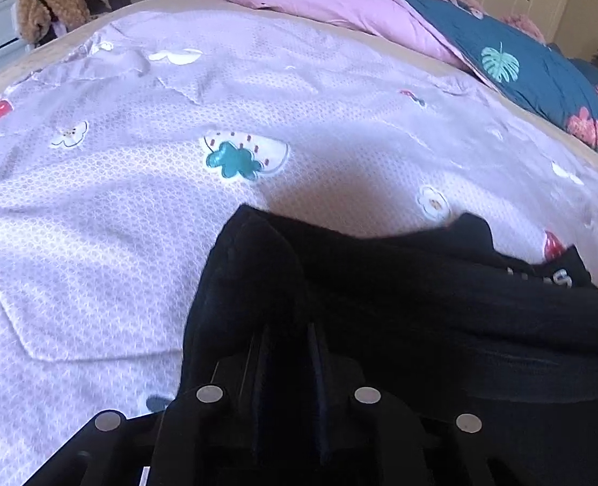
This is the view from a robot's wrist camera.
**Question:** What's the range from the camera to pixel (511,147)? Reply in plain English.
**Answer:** From the lens, pixel (511,147) is about 38.6 cm away.

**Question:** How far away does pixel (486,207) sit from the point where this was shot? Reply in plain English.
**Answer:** Looking through the camera, pixel (486,207) is about 25.5 cm away.

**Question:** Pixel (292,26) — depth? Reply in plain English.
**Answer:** Along the camera's viewing axis, pixel (292,26) is 39.9 cm out.

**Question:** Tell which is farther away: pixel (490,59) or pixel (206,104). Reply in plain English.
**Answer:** Between pixel (490,59) and pixel (206,104), the greater distance from the camera belongs to pixel (490,59).

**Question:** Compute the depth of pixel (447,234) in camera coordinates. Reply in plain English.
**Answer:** The camera's distance to pixel (447,234) comes out to 20.0 cm.

